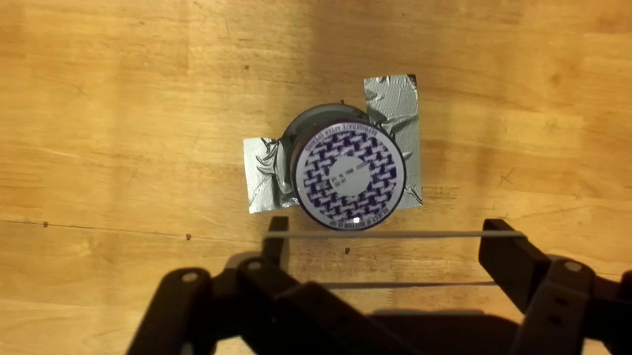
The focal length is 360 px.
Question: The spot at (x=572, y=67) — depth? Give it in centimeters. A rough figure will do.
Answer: 34 centimeters

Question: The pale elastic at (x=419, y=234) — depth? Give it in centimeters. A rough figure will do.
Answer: 35 centimeters

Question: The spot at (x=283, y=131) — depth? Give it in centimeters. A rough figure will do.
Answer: 34 centimeters

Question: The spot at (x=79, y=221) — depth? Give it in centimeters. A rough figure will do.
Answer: 34 centimeters

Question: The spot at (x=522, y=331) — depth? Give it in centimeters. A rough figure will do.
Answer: 8 centimeters

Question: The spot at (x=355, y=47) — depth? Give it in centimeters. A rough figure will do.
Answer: 33 centimeters

